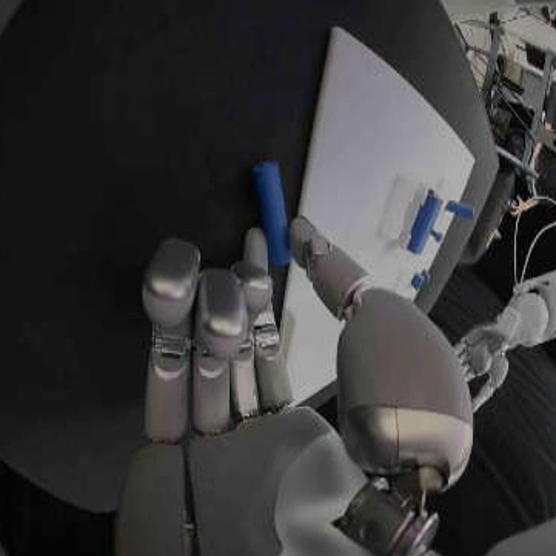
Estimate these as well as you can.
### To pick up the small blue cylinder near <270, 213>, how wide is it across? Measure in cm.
Something like 1.6 cm.

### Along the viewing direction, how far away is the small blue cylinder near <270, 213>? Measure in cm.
Estimated at 11.7 cm.

